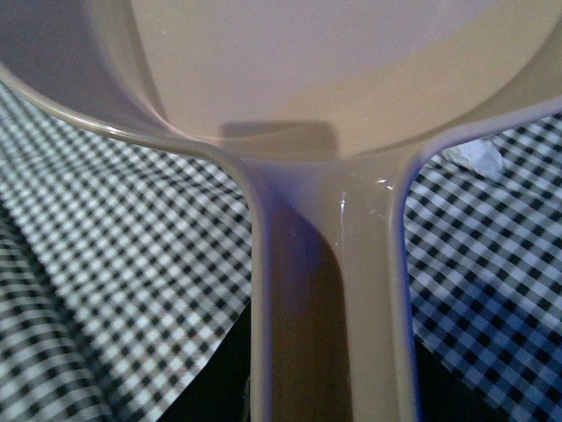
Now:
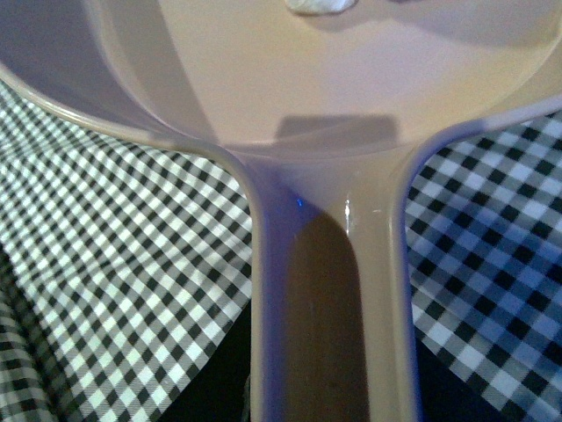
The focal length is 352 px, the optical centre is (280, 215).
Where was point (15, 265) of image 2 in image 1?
[52, 275]
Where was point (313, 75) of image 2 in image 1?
hidden
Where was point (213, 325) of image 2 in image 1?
hidden
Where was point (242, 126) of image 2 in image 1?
hidden
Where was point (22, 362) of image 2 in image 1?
[79, 366]
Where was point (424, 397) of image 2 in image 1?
on the gripper
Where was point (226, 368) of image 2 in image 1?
on the gripper
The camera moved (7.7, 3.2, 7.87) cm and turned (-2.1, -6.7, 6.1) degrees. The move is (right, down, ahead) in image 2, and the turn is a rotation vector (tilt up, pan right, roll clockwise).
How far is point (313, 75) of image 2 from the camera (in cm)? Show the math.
Match in image 1: hidden, so can't triangulate
Depth by eye ≈ 14.8 cm
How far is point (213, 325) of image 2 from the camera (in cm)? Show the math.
Match in image 1: hidden, so can't triangulate
Depth by eye ≈ 27.4 cm
